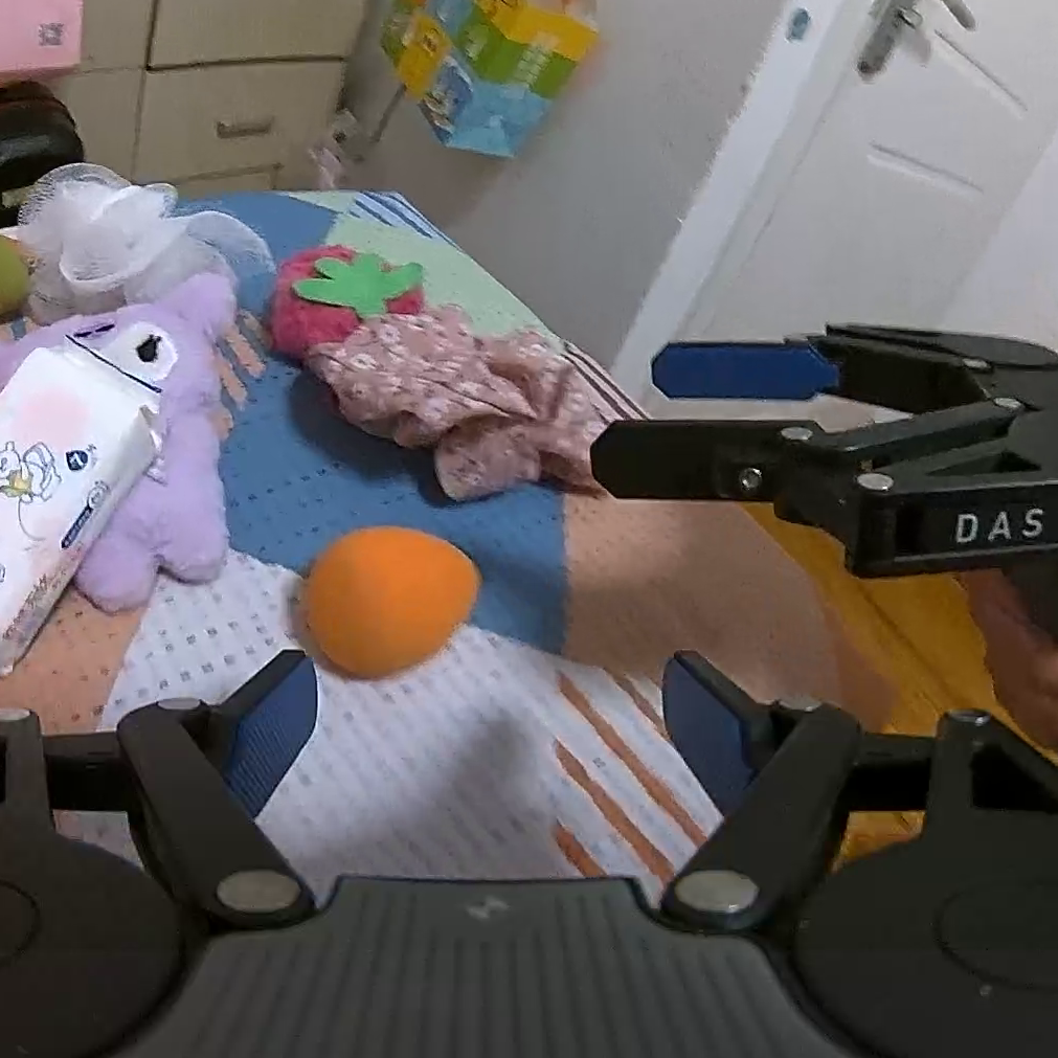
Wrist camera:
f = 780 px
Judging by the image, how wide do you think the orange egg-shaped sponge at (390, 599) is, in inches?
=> Best guess: 1.7 in.
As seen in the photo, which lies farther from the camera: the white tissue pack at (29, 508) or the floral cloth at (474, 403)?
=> The floral cloth, it's more distant.
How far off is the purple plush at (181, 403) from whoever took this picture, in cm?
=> It's roughly 22.2 cm from the lens.
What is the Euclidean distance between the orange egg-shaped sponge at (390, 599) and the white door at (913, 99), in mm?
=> Just about 985 mm.
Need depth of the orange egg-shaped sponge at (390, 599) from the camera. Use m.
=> Roughly 0.200 m from the viewpoint.
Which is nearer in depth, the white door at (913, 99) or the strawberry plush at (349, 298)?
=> It looks like the strawberry plush is nearer.
